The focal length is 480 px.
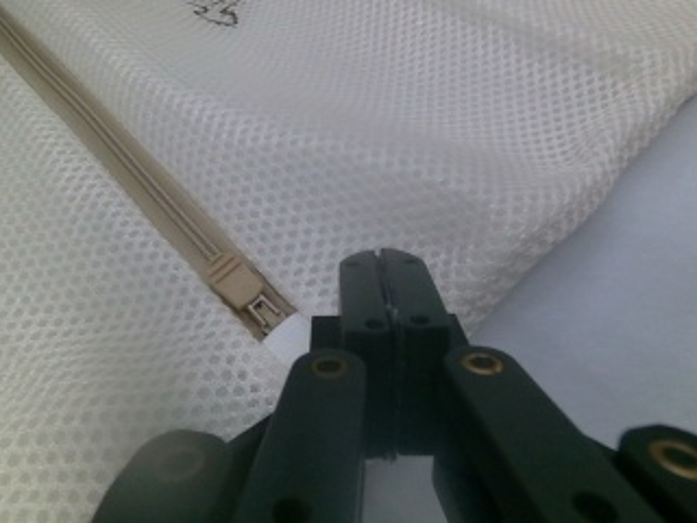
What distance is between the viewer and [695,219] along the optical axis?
0.148 m

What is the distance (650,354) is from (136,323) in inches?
5.14

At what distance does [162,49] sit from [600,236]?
0.179 m

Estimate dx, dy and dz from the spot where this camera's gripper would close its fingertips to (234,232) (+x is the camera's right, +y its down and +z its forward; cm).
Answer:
(-3.6, -1.4, 1.2)

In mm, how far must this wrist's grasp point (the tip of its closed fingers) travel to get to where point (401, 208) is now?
21

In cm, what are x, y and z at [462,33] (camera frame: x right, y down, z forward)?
(4.7, -9.4, 19.6)

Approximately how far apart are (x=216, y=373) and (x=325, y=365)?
3.3 cm

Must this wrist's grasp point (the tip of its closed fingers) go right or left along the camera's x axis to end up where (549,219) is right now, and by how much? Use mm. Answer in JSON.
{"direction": "right", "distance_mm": 41}

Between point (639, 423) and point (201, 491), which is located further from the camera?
point (639, 423)

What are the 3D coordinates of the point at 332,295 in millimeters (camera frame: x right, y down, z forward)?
(-4, 8, 108)

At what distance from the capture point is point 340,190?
123 millimetres

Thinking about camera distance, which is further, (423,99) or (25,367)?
(423,99)

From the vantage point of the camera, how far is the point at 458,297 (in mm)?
102

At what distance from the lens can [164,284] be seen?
0.114m

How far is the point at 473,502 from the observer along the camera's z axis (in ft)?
0.209

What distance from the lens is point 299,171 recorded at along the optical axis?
0.127 metres

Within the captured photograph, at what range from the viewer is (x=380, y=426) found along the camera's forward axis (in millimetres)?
78

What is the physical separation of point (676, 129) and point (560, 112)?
0.039 metres

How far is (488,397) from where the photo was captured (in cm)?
6.5

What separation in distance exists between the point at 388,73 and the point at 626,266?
113mm

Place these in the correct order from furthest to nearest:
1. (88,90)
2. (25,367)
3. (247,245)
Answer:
(88,90)
(247,245)
(25,367)

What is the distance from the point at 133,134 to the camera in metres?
0.151

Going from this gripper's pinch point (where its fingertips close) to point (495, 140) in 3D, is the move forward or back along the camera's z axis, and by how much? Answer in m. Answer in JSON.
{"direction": "forward", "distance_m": 0.053}

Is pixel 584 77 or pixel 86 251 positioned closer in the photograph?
pixel 86 251

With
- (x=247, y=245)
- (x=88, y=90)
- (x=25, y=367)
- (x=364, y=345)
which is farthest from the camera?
(x=88, y=90)

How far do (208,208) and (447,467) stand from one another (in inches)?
3.61

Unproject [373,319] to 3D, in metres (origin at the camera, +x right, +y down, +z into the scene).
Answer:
(0.004, 0.010, 0.079)
